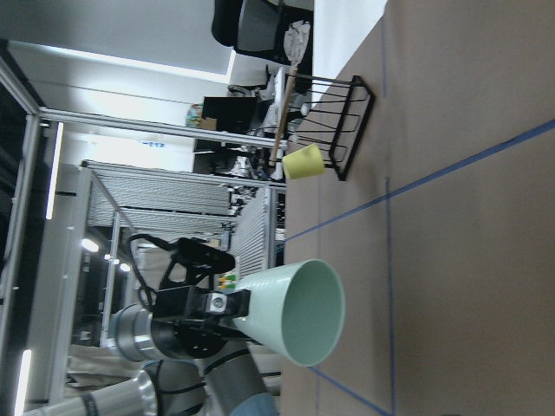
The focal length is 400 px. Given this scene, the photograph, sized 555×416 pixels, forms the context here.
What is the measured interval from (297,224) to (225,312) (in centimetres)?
94.7

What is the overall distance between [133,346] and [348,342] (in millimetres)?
499

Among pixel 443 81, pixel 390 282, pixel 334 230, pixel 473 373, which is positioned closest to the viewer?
pixel 473 373

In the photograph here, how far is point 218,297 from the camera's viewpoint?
0.458 metres

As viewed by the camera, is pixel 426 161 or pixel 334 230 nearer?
pixel 426 161

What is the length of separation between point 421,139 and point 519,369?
0.378 meters

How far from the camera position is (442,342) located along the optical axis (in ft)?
1.895

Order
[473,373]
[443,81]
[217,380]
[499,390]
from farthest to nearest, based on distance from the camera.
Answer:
[443,81]
[217,380]
[473,373]
[499,390]

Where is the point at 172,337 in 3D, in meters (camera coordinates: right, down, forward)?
(-0.136, 0.167, 0.511)

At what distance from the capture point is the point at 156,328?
1.745ft

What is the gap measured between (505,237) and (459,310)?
127 mm

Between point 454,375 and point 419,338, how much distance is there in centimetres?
9.2

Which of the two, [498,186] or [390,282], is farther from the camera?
[390,282]

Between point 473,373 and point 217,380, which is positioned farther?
point 217,380

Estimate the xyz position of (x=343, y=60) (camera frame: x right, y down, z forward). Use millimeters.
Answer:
(217, -487, 1332)

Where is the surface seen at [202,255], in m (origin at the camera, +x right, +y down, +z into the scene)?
(-0.108, 0.069, 0.567)

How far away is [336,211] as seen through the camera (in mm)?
1037

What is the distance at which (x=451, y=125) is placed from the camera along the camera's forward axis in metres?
0.598

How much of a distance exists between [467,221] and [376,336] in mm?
331

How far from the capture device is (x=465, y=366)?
52.8 cm

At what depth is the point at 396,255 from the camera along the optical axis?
0.723 meters

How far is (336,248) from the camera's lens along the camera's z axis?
1.010m

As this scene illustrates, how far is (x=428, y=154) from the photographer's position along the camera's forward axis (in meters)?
0.650
